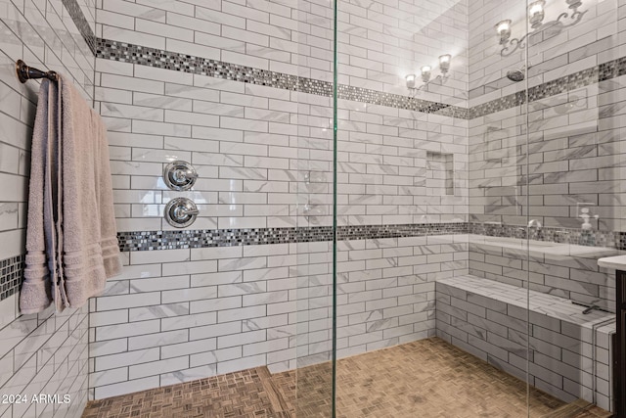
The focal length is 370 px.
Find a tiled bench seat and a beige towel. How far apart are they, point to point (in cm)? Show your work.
Tiled bench seat: at (513, 326), depth ≈ 151.5 cm
Beige towel: at (68, 204), depth ≈ 113.5 cm
Gap in the image plane ≈ 164.7 cm
Depth gap = 151.5 - 113.5 = 38.0 cm
Distance = √(gap in the image plane² + depth gap²) = √(164.7² + 38.0²) = 169.0 cm
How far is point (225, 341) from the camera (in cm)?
188.1
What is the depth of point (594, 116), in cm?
165.5
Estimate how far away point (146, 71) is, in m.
1.73
